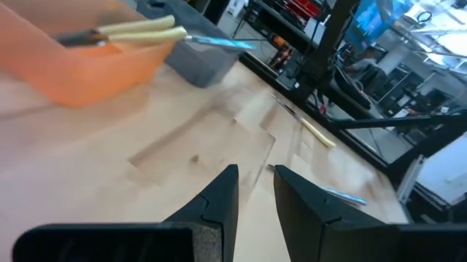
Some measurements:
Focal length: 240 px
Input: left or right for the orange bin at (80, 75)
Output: left
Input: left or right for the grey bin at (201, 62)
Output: left
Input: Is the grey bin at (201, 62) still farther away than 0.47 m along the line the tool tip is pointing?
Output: No
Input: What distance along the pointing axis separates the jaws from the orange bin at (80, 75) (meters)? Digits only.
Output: 0.125
